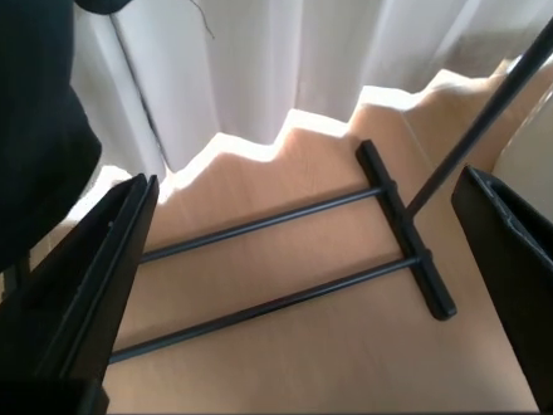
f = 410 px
Input: Do you think the surface at (451, 50) or the surface at (414, 394) is closer to the camera? Use a full sentence.
Output: Of the surface at (451, 50) and the surface at (414, 394), nearest the camera position is the surface at (414, 394).
Input: I'd like to know which is nearer the camera: the surface at (172, 118) or the surface at (186, 189). Use a full sentence.
Output: Between the surface at (172, 118) and the surface at (186, 189), the one that comes first in depth is the surface at (172, 118).
Input: What's the z-distance of the surface at (348, 149) from the camera? Measure in millimetres. Roughly is fine. Use a full sentence.
Output: The depth of the surface at (348, 149) is 957 mm.
Input: What's the z-distance of the surface at (412, 325) from the camera? Measure in millimetres. Roughly is fine. Use a full sentence.
Output: The distance from the camera to the surface at (412, 325) is 781 mm.
